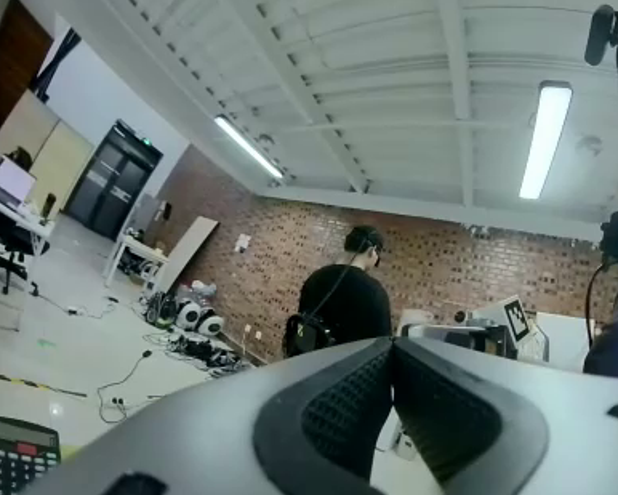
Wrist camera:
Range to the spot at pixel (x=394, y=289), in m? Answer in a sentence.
From the viewpoint of this photo, the spot at pixel (x=394, y=289) is 2.63 metres away.
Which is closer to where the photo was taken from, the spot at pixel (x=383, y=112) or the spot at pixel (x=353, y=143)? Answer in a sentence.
Measured from the camera, the closer of the spot at pixel (x=383, y=112) and the spot at pixel (x=353, y=143) is the spot at pixel (x=383, y=112).
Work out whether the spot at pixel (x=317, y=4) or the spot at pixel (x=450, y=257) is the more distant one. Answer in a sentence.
Out of the spot at pixel (x=317, y=4) and the spot at pixel (x=450, y=257), the one further from the camera is the spot at pixel (x=450, y=257).
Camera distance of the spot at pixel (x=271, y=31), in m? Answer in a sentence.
The distance from the camera to the spot at pixel (x=271, y=31) is 1.67 metres.
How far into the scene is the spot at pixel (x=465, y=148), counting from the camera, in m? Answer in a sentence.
Looking through the camera, the spot at pixel (x=465, y=148) is about 1.70 metres away.
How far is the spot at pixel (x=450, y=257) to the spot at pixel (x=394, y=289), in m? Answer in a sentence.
The spot at pixel (x=450, y=257) and the spot at pixel (x=394, y=289) are 0.74 metres apart.
